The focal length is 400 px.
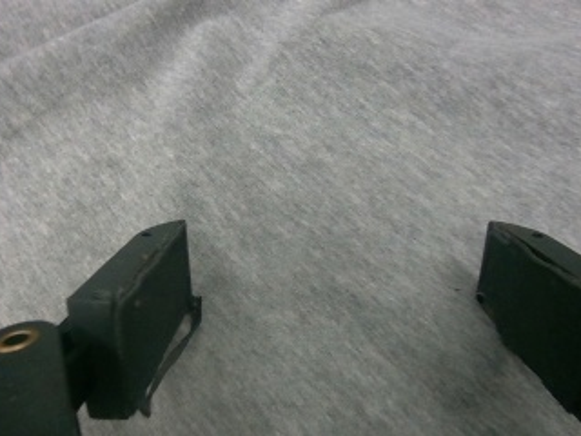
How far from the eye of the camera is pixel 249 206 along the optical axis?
11.5 cm

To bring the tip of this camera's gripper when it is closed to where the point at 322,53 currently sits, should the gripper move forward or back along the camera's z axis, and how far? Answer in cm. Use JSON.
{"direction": "forward", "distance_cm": 2.8}

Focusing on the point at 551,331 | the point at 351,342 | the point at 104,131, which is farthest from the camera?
the point at 104,131

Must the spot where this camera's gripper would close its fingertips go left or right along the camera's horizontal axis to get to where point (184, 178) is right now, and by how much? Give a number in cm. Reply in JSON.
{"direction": "left", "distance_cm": 4.3}

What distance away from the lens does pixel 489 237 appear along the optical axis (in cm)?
8.2

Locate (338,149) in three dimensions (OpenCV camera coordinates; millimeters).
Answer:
(15, -21, 124)

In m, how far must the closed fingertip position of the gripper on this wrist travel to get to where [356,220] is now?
0.009

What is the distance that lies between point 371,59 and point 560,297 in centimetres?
10.3

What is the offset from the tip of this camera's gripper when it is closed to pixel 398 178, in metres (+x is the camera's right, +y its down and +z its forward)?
(0.021, -0.018, 0.006)

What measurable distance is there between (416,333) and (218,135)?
0.272 feet

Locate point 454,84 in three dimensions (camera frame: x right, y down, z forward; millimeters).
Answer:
(57, -46, 135)

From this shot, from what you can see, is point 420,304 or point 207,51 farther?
point 207,51

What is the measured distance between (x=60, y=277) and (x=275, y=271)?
2.26 inches

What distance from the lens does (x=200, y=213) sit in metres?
0.114

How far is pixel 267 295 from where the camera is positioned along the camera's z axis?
103mm

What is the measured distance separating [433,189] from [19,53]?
15.4cm

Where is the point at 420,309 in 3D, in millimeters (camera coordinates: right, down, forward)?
(33, 23, 99)

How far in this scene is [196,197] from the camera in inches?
4.59

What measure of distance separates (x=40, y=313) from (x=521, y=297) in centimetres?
11.2

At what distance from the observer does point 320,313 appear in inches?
3.93

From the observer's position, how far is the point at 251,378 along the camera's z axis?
0.307 feet

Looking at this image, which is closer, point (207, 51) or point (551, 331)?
point (551, 331)

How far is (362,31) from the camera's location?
0.143m

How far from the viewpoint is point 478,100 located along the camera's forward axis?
0.131 meters

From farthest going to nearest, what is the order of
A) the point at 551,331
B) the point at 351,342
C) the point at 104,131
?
1. the point at 104,131
2. the point at 351,342
3. the point at 551,331

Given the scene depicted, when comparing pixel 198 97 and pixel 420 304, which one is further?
pixel 198 97

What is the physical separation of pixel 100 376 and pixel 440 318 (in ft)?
0.251
